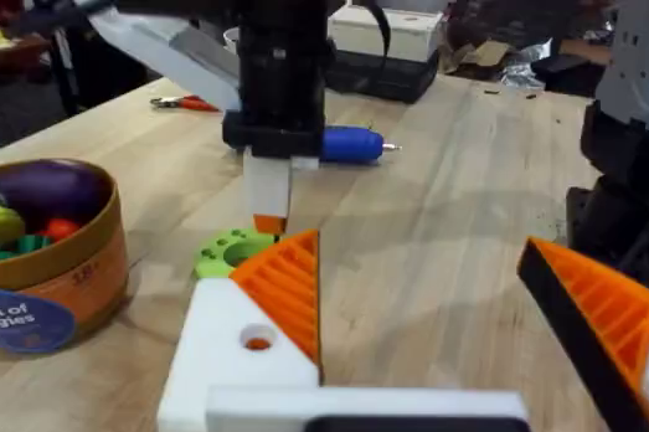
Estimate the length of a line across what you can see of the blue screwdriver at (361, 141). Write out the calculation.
Real size ≈ 4.4 cm
Edge pixels: (361, 128), (361, 163)
Size in pixels = 163 − 128 = 35 px
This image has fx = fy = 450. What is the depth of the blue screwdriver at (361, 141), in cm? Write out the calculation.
Depth = focal length × real size / size in pixels = 450 × 4.4 / 35 = 56.6 cm
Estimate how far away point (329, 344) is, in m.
0.36
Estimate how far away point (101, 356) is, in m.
0.34
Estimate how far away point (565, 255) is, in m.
0.18
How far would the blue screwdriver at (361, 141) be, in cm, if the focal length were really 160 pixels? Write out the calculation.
Depth = focal length × real size / size in pixels = 160 × 4.4 / 35 = 20.1 cm
